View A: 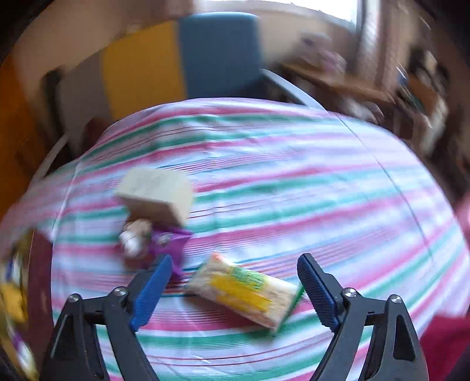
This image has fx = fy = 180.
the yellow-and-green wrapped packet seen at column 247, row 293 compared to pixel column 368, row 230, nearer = the yellow-and-green wrapped packet seen at column 247, row 293
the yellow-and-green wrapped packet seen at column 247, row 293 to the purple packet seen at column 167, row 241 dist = 9.9 cm
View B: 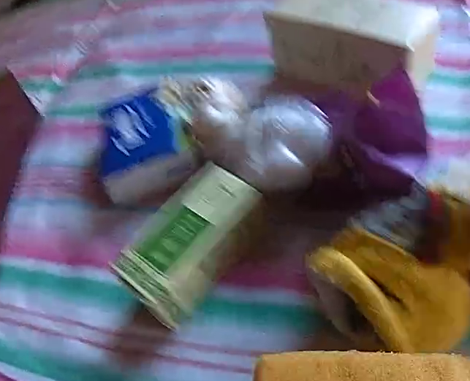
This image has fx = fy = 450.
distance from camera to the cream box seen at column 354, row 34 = 24.5 cm
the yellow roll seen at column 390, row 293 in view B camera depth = 16.5 cm
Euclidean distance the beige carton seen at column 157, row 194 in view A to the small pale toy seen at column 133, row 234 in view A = 5.9 cm
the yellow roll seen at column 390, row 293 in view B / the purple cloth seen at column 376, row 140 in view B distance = 7.5 cm
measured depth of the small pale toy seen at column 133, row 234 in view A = 19.6 cm
